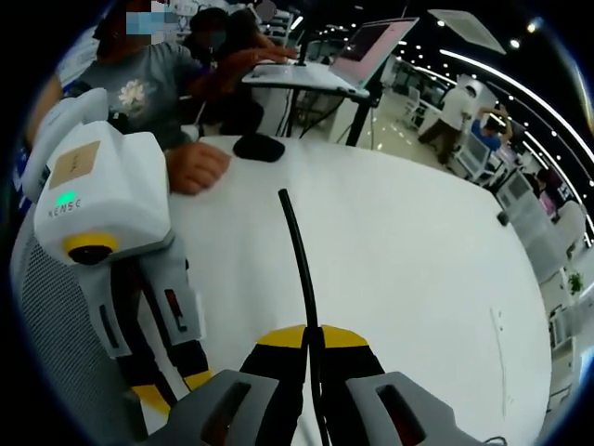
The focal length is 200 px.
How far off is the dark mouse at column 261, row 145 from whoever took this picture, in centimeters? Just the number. 33.7
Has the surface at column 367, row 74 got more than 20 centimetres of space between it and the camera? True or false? true
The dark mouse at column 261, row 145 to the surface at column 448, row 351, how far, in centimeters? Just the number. 46.9
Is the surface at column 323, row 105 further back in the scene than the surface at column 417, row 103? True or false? false
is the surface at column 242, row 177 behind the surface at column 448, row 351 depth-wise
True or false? true
